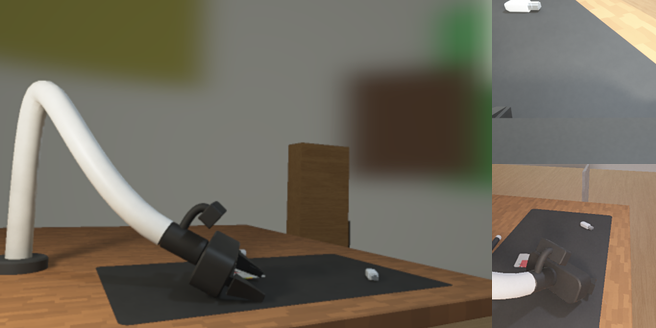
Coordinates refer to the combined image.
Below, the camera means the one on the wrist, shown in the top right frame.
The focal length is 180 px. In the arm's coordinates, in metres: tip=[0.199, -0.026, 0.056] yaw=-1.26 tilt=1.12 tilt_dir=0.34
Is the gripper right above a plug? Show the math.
Plug: at (522, 5)
Where the gripper would land if lowered straight down: (597, 121)
Offset right in the image: about -0.104 m
Offset up in the image: about 0.181 m
Image right, in the arm's axes = (cos(yaw), sin(yaw)) = (cos(-1.26), sin(-1.26)) = (0.306, -0.952)
Image up, in the arm's axes = (-sin(yaw), cos(yaw)) = (0.952, 0.306)
Move = offset right * image right + offset up * image up = -0.104 * (0.306, -0.952) + 0.181 * (0.952, 0.306) = (0.140, 0.154) m
Target = tip + move = (0.199, -0.026) + (0.140, 0.154) = (0.339, 0.128) m
Distance to move = sqrt(0.140^2 + 0.154^2) = 0.208 m
Lined up (within 0.02 m)? 0.208 >= 0.02, so no
